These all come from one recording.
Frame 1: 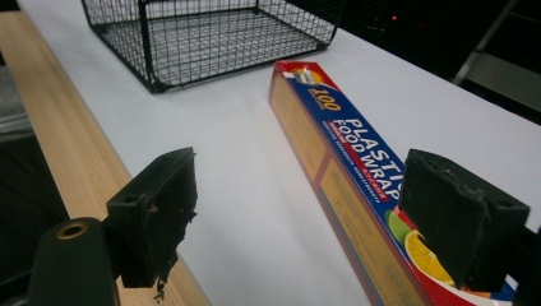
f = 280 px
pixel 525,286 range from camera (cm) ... 6.1
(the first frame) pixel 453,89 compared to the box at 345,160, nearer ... box at 345,160
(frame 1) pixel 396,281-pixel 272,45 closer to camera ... pixel 396,281
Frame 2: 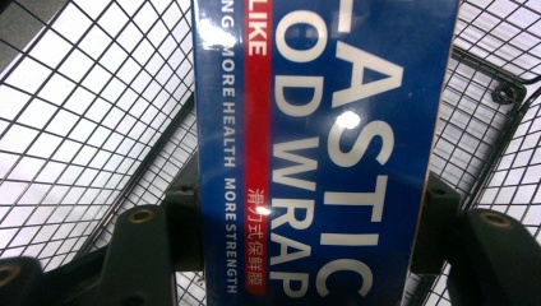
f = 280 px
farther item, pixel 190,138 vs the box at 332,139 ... pixel 190,138
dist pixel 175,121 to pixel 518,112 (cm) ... 24.3
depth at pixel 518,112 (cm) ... 19.0
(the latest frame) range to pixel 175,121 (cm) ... 20.7
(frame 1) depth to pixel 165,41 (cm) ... 40.8
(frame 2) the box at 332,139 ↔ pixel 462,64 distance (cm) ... 20.6
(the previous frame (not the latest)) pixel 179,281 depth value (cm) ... 19.2
